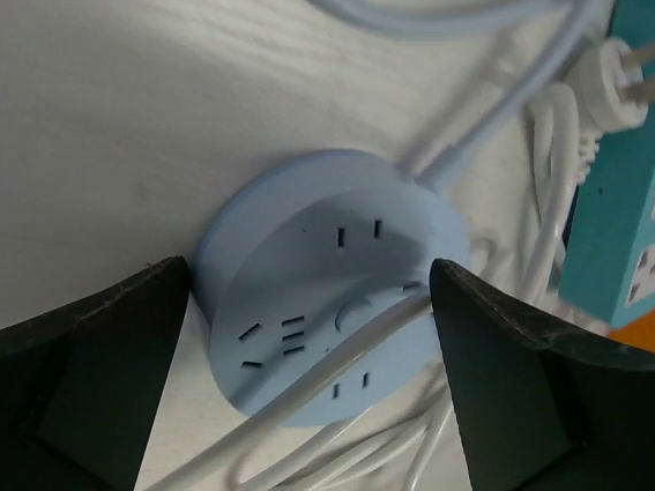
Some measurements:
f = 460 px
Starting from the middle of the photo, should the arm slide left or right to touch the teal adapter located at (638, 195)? right
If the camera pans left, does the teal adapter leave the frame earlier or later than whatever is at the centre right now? earlier
